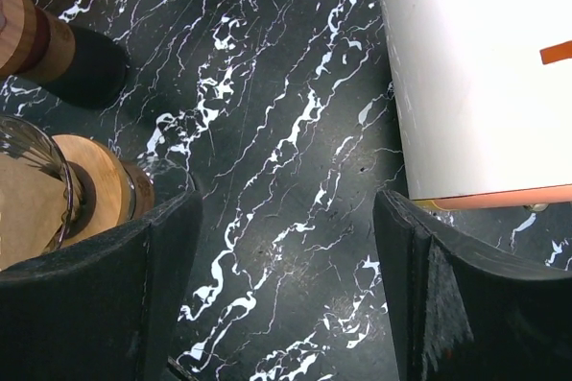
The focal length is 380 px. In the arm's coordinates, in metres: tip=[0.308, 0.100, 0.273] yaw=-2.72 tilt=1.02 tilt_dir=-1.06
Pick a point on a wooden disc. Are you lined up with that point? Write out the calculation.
Wooden disc: pixel (99, 170)
Going straight down, the gripper lands at: (328, 203)
Gap right in the picture ≈ -0.162 m
Gap up in the picture ≈ 0.023 m
Picture right, in the arm's axes = (cos(yaw), sin(yaw)) = (cos(-2.72), sin(-2.72)) = (-0.912, -0.409)
Picture up, in the arm's axes = (-sin(yaw), cos(yaw)) = (0.409, -0.912)
Move = gap right · picture right + gap up · picture up = -0.162 · (-0.912, -0.409) + 0.023 · (0.409, -0.912) = (0.157, 0.045) m
New position = tip + move = (0.308, 0.100) + (0.157, 0.045) = (0.465, 0.145) m
Length of the move = √(0.157² + 0.045²) = 0.163 m
Lined up (within 0.02 m)? 0.163 ≥ 0.02, so no
